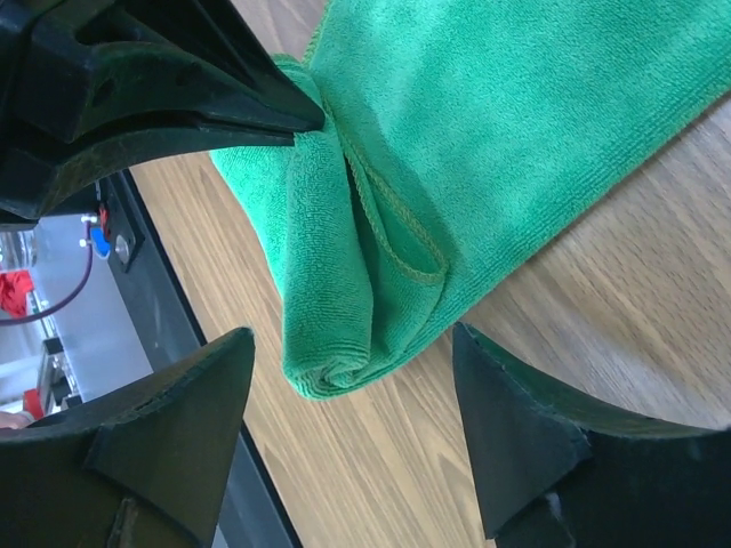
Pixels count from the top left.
Tell me the distance between the camera and the surface at (258, 297).
(A) 21 centimeters (B) 32 centimeters
Answer:
B
Find the depth of the surface at (708, 87).
(A) 83 centimeters (B) 44 centimeters (C) 12 centimeters (D) 23 centimeters
Answer:
C
Which is at a greater distance from the camera, the surface at (666, 125) or the surface at (559, 271)?
(A) the surface at (559, 271) (B) the surface at (666, 125)
Answer:
A
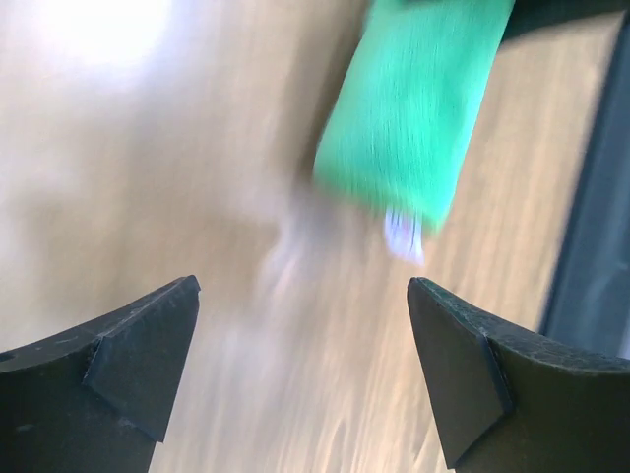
Tell me the distance between the camera and the surface at (373, 436).
(A) 13 centimeters (B) 27 centimeters (C) 56 centimeters (D) 120 centimeters
Answer:
B
Find the depth of the surface at (355, 201).
(A) 3 centimeters (B) 23 centimeters (C) 6 centimeters (D) 12 centimeters
Answer:
B
Which is at a greater distance from the camera, the surface at (74, 336) or the surface at (544, 138)?
(A) the surface at (74, 336) (B) the surface at (544, 138)
Answer:
B
